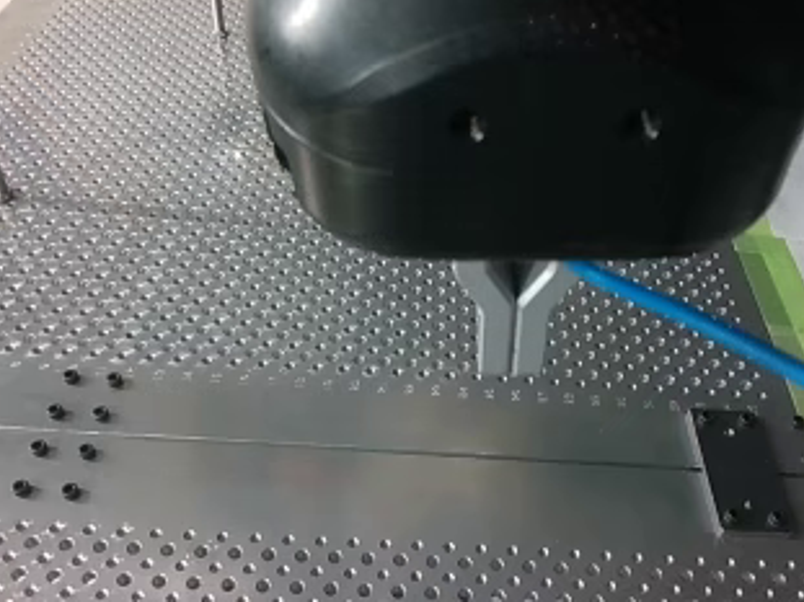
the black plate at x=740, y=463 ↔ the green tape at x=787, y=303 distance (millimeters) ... 191
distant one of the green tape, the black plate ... green tape
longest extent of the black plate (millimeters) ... 95
